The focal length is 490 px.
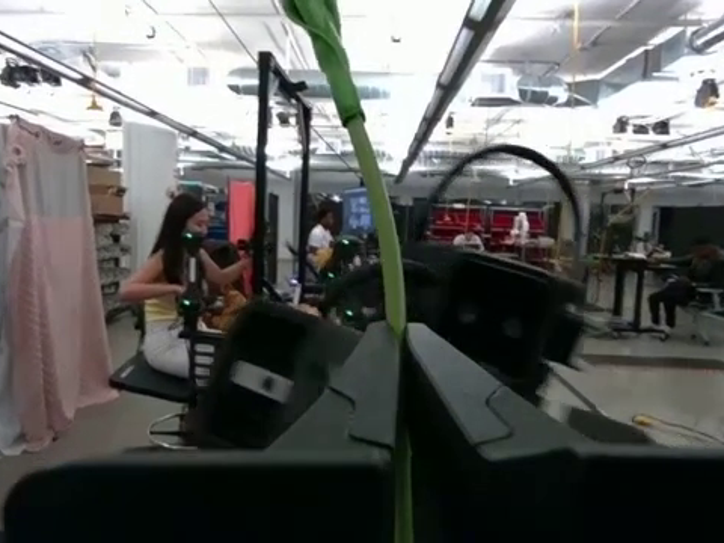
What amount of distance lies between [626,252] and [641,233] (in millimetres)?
302

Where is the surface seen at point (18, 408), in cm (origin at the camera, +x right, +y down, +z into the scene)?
(-193.6, 77.0, 267.2)

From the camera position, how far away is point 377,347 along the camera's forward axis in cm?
9.3

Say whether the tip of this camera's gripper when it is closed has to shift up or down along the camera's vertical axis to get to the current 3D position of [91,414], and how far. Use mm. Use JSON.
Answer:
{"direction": "down", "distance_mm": 899}

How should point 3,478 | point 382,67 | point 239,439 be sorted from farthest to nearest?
point 382,67 → point 3,478 → point 239,439

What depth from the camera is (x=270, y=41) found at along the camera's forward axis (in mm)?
4616

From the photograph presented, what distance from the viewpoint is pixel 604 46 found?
458.0 centimetres

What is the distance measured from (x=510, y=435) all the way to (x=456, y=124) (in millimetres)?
6064

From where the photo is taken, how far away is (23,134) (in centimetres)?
262.6

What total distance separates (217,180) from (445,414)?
598.2 centimetres

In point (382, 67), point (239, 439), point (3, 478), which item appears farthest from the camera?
point (382, 67)

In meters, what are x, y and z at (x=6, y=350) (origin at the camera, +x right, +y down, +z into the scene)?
(-1.965, 0.439, 2.614)

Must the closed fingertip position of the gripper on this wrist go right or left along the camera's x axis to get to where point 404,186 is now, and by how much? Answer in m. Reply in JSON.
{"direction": "right", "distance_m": 0.513}

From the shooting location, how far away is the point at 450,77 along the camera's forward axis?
341.0cm

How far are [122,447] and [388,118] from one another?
4.219 meters

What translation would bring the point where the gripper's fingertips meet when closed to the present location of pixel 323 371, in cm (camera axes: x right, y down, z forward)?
(-2.0, 2.0, 7.4)

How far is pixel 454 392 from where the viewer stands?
0.074 m

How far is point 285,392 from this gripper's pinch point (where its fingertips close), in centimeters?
8.4

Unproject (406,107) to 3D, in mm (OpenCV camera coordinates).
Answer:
(477, -1778, 5324)

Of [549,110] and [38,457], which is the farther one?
[549,110]

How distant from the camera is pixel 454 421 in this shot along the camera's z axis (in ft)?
0.224

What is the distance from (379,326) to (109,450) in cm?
301.4

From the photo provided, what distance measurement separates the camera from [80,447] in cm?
262.6

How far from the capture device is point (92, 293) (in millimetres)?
3253

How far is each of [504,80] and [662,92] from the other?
61.82 inches

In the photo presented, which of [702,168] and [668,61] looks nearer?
[668,61]

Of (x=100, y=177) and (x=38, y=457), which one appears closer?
(x=38, y=457)
